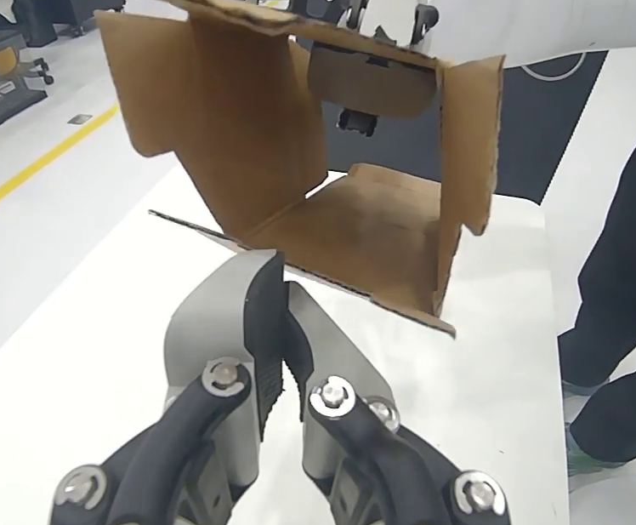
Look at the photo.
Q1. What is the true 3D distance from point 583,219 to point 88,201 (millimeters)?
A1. It's about 2095 mm.

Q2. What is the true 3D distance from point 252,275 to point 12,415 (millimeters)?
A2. It's about 428 mm.

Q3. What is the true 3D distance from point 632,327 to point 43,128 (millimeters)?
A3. It's about 2833 mm.

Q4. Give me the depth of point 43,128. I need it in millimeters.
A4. It's 2278 mm away.

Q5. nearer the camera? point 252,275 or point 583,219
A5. Should be point 252,275.

